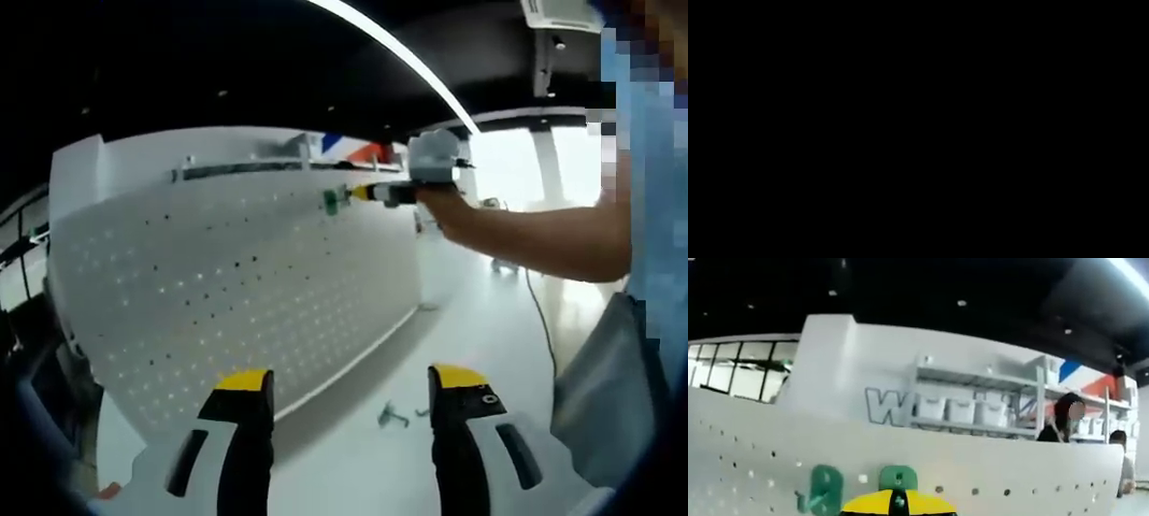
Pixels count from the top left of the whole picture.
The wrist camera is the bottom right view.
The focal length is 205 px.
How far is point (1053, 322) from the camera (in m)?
2.049
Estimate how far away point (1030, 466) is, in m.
0.122
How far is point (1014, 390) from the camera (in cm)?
242.7
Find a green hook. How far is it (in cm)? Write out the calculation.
Position in the image: (897, 477)
Edges: (878, 477), (917, 477)
Size in pixels = 917 - 878 = 39 px
Physical size ≈ 2.5 cm
Distance from the camera = focal length · physical size / size in pixels = 205 · 2.5 / 39 = 13.1 cm
